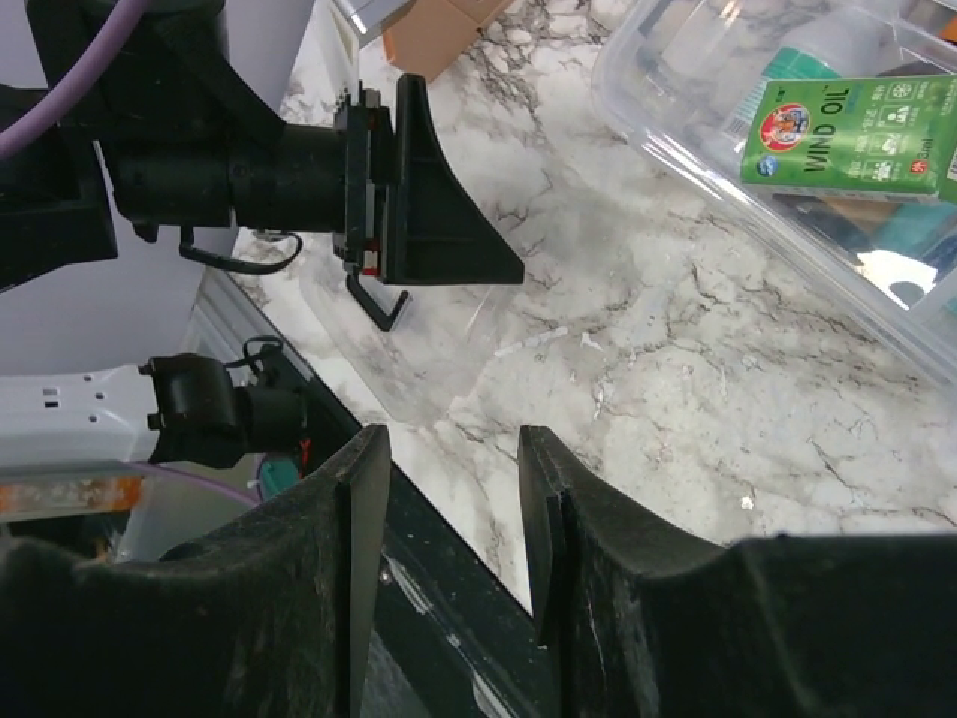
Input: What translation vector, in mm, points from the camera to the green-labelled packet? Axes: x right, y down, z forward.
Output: (114, -65, 169)
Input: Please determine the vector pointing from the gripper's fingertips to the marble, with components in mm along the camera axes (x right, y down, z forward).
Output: (118, -24, 186)
